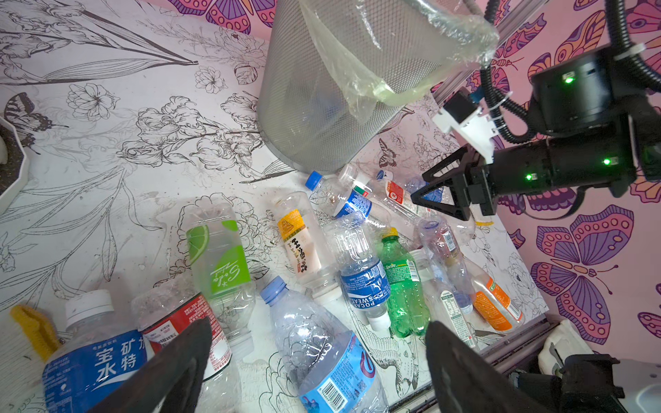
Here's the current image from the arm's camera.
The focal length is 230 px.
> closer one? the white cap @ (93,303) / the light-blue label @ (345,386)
white cap
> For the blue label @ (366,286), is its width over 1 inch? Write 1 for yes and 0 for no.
1
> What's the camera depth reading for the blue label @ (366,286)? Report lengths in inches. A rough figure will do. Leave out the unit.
13
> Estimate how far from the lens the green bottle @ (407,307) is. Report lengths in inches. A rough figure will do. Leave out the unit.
13
